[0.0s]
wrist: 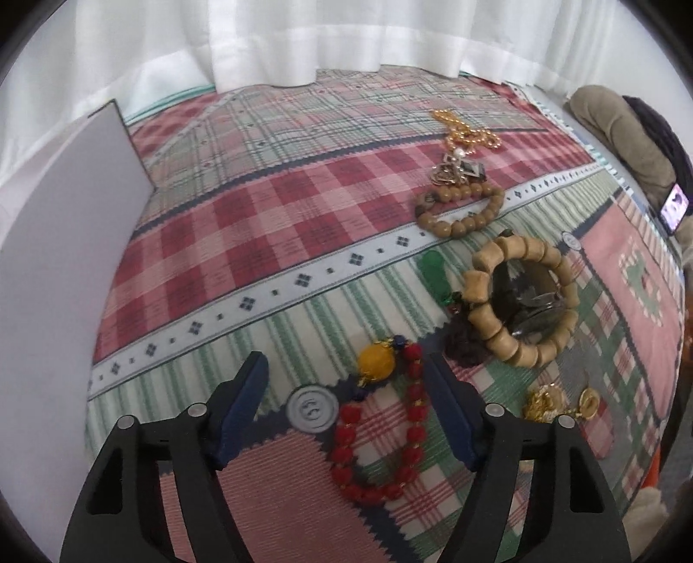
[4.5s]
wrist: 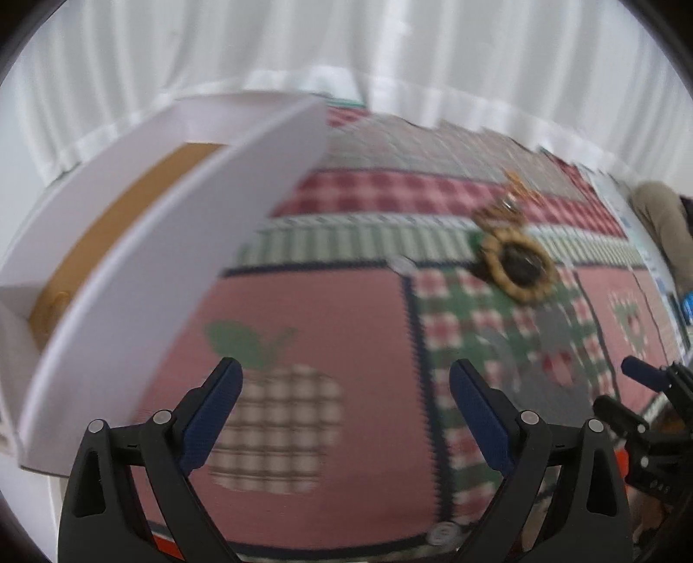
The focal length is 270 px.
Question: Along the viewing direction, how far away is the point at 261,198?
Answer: 25.3 cm

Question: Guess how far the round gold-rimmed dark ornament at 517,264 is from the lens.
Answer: 22.6 cm

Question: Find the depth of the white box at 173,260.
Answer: 16.7 cm

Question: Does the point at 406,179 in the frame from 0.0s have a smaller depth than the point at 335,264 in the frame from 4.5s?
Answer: yes

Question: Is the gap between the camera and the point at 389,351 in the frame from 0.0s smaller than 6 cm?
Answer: no

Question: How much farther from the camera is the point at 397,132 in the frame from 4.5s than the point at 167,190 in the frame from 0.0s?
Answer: 24.6 cm

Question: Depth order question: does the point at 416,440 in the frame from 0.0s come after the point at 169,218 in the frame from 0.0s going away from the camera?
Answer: no

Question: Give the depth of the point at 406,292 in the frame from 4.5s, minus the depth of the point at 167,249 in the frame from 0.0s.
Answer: 7.7 cm

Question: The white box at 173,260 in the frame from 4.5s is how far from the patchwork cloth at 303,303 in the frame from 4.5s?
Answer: 11.1 cm

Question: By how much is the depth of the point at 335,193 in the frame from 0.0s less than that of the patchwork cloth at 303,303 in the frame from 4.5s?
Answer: 4.1 cm

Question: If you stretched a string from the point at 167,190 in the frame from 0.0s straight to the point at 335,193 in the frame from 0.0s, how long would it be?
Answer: 14.7 cm

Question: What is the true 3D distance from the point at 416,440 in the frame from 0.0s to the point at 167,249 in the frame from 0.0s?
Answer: 18.9 cm

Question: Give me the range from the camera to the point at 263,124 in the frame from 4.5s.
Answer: 21.5 cm

